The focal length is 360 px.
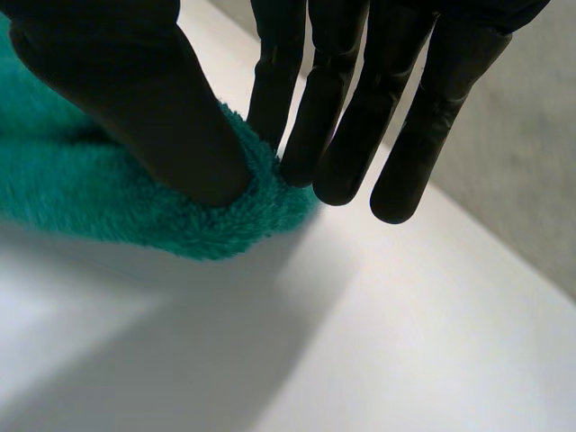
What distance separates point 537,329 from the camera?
386mm

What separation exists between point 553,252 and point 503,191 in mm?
119

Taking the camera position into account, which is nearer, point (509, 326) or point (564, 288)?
point (509, 326)

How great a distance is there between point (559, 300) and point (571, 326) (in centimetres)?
6.9

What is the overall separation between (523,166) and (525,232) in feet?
0.35

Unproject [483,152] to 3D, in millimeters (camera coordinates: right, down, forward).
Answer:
(311, -95, 551)

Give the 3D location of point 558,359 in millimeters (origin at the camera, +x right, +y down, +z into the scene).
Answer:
(282, 151, 362)

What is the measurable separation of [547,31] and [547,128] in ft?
0.42

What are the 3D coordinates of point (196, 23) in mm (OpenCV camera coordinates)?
(-138, -296, 551)

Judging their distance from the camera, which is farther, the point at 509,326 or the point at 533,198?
the point at 533,198

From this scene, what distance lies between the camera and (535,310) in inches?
16.65

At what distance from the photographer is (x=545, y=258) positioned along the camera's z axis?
0.55 m

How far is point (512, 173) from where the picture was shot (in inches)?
21.23

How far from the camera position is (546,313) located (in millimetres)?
439

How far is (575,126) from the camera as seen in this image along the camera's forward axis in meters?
0.49

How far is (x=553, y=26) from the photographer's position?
470mm

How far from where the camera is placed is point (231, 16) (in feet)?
2.28

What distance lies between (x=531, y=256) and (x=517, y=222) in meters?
0.06

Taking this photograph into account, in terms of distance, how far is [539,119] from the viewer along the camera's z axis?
50.5 centimetres

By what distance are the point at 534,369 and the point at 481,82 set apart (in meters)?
0.40
